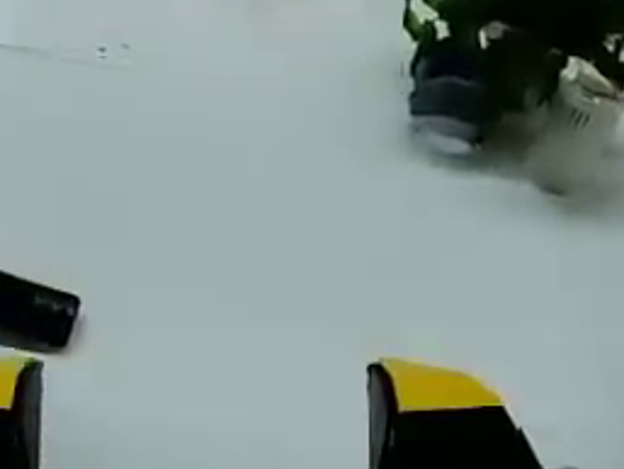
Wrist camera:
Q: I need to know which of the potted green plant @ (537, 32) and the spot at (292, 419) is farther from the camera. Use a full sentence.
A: Between the potted green plant @ (537, 32) and the spot at (292, 419), the more distant from the lens is the potted green plant @ (537, 32).
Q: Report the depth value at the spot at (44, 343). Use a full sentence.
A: The camera is separated from the spot at (44, 343) by 0.286 m.
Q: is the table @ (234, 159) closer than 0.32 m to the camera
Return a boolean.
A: false
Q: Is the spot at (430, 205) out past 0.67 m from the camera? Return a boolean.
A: false
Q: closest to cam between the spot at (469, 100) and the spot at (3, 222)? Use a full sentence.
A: Of the spot at (469, 100) and the spot at (3, 222), nearest the camera position is the spot at (3, 222).
